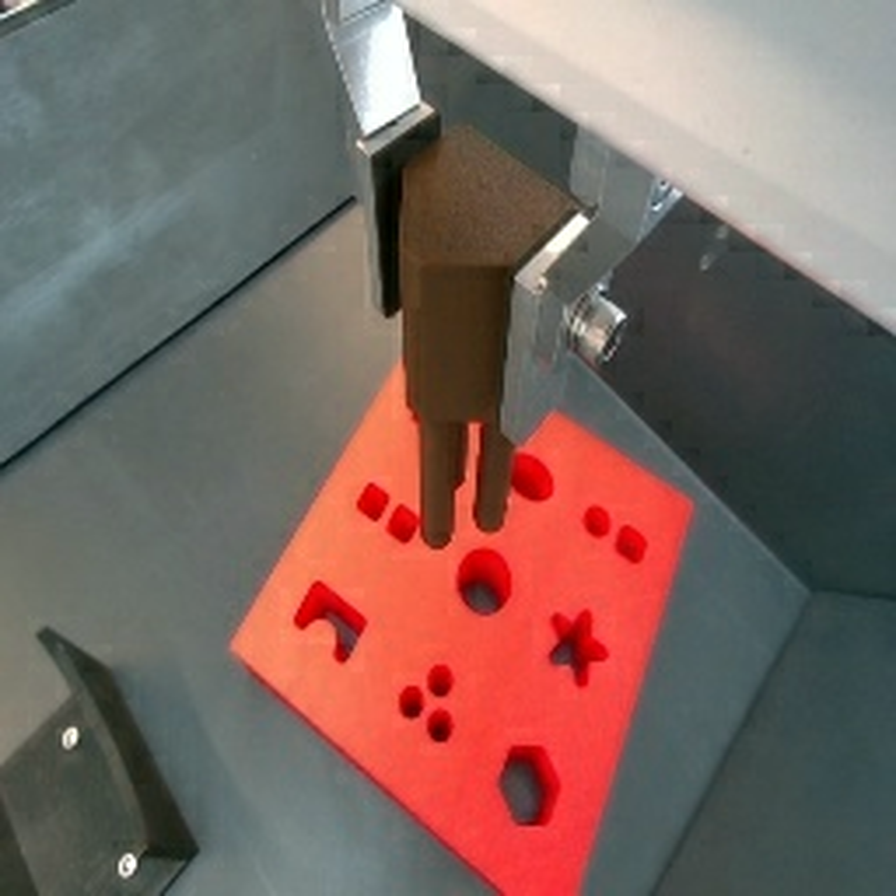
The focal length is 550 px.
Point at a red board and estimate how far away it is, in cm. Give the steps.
Position in the image: (502, 729)
Edges: (305, 518), (632, 713)
Apparent size = sqrt((632 - 305)^2 + (713 - 518)^2) = 381 px
Actual size: about 23.2 cm
Distance from the camera = focal length * actual size / apparent size = 550 * 23.2 / 381 = 33.5 cm
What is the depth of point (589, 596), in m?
0.362
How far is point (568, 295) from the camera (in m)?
0.108
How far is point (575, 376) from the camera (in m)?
0.489
